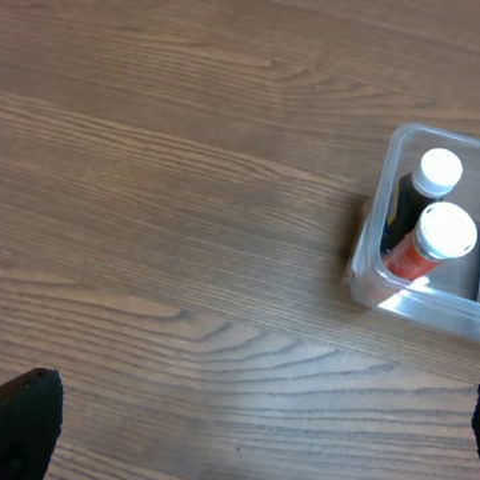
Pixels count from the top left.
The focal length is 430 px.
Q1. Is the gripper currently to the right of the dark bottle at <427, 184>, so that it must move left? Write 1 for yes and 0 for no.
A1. 0

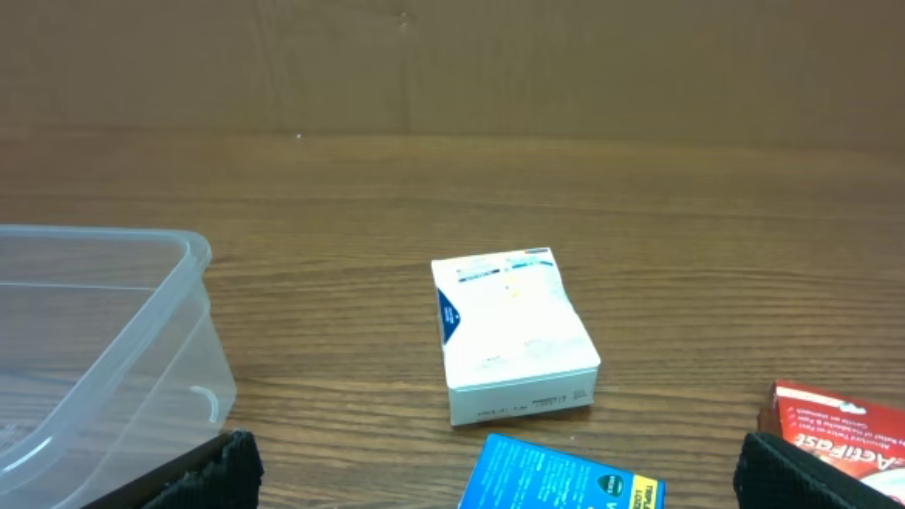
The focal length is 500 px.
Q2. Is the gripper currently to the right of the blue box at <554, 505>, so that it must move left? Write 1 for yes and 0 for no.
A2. 0

